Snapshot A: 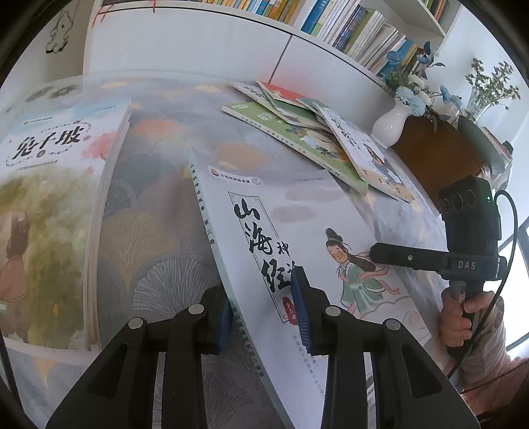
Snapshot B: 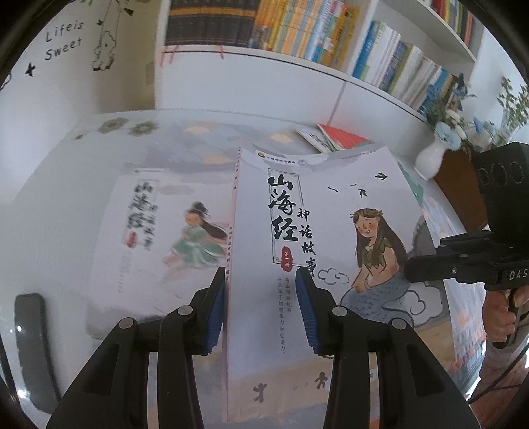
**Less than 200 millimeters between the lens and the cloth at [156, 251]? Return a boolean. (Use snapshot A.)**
True

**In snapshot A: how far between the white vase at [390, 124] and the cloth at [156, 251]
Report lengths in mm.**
Close to 660 millimeters.

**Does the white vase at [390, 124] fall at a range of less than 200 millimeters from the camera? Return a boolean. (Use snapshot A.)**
False

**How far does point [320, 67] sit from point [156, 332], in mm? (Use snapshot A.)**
About 606 millimeters.

